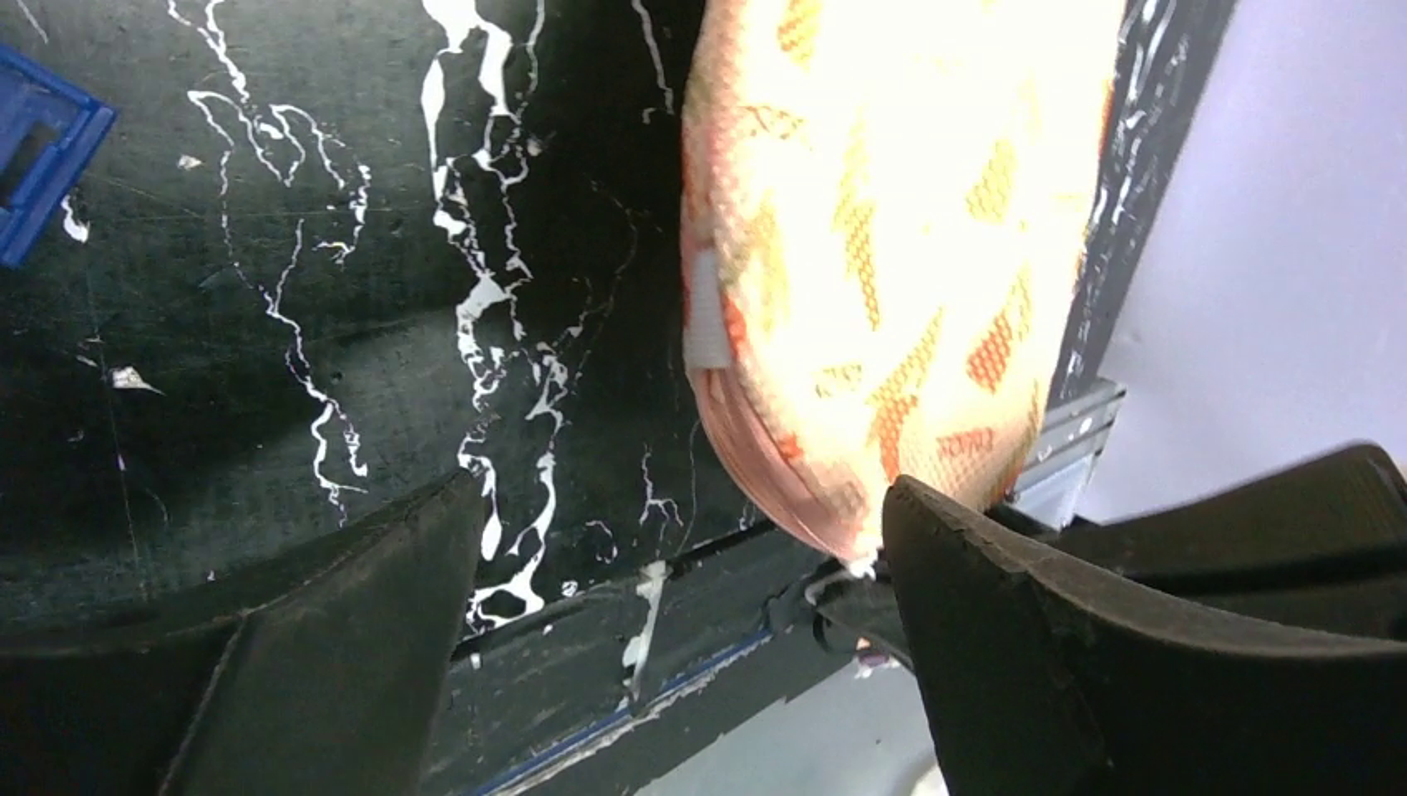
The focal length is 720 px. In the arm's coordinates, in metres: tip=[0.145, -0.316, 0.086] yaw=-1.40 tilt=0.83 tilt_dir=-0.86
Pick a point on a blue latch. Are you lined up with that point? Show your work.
Blue latch: at (55, 123)
Going straight down, the gripper lands at: (506, 382)
Offset right in the picture ≈ -0.076 m
Offset up in the picture ≈ 0.074 m
Picture right, in the arm's axes = (cos(yaw), sin(yaw)) = (cos(-1.40), sin(-1.40)) = (0.170, -0.985)
Picture up, in the arm's axes = (-sin(yaw), cos(yaw)) = (0.985, 0.170)
Move = offset right · picture right + offset up · picture up = -0.076 · (0.170, -0.985) + 0.074 · (0.985, 0.170) = (0.060, 0.087) m
Target = tip + move = (0.145, -0.316) + (0.060, 0.087) = (0.205, -0.229) m
Length of the move = √(0.060² + 0.087²) = 0.106 m
Lined up (within 0.02 m)? 0.106 ≥ 0.02, so no
